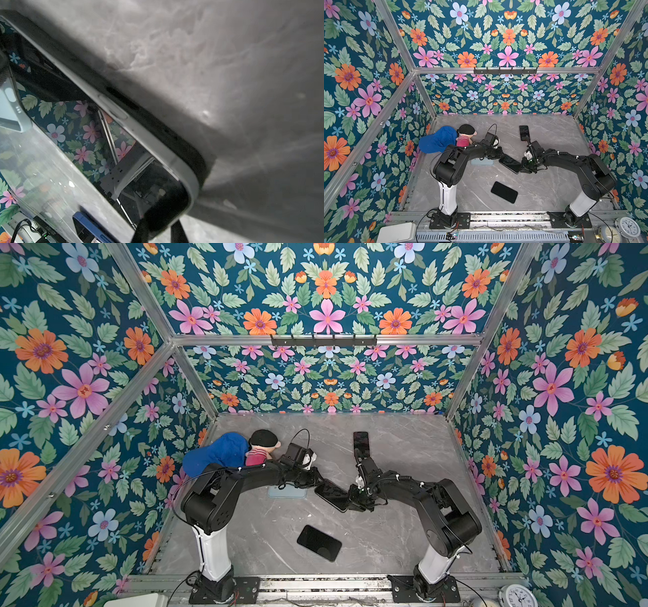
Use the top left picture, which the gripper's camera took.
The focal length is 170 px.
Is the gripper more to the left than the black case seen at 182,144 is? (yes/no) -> Yes
